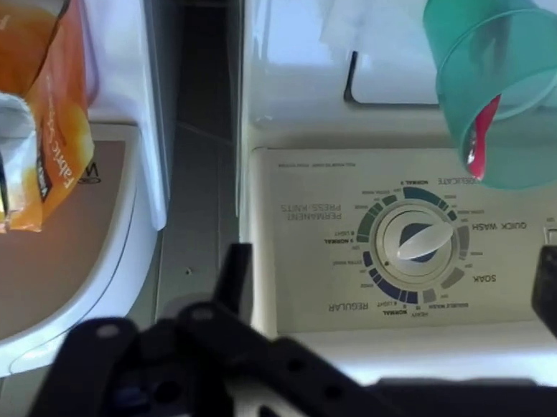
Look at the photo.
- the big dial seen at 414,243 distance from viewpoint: 15.4 inches
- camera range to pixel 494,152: 12.7 inches
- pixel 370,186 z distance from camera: 16.8 inches
